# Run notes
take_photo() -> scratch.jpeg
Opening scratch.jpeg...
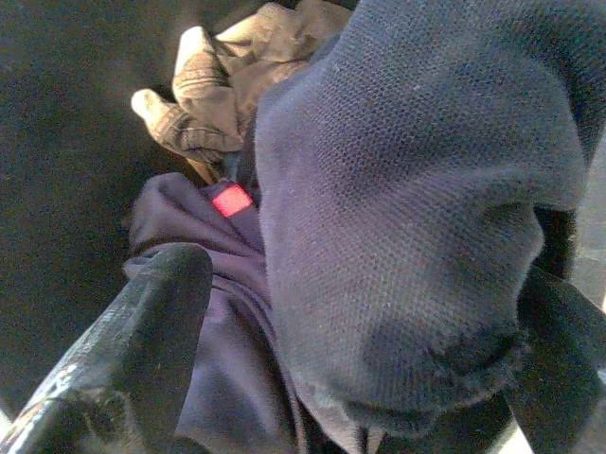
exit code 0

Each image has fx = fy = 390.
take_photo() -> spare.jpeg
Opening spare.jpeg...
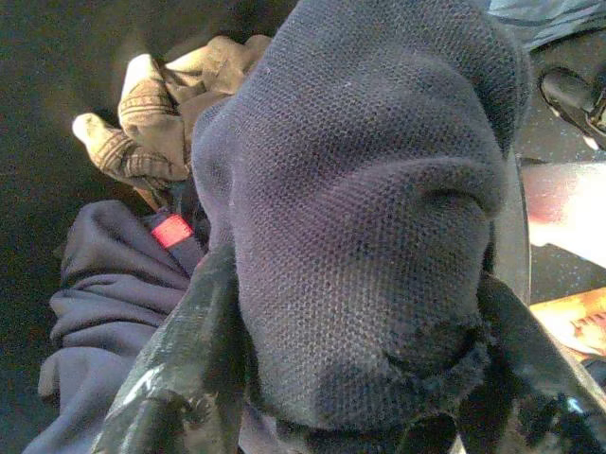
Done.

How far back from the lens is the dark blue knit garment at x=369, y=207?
About 5.8 centimetres
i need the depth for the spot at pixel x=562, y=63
About 74.3 centimetres
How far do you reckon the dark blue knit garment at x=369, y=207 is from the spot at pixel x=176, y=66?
About 24.6 centimetres
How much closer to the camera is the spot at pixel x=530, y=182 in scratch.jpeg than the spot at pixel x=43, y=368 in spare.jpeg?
14.4 centimetres
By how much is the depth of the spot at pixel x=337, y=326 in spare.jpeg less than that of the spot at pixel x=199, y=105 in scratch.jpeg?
19.9 centimetres
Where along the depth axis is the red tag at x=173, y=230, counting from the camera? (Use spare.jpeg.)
About 21.7 centimetres
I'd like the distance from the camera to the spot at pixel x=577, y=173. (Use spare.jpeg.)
About 31.6 centimetres
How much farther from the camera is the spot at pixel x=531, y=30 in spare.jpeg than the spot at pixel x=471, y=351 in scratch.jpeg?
48.9 centimetres
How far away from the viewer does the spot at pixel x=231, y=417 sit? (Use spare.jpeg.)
About 6.4 centimetres
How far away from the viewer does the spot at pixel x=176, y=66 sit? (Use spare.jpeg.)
About 25.9 centimetres
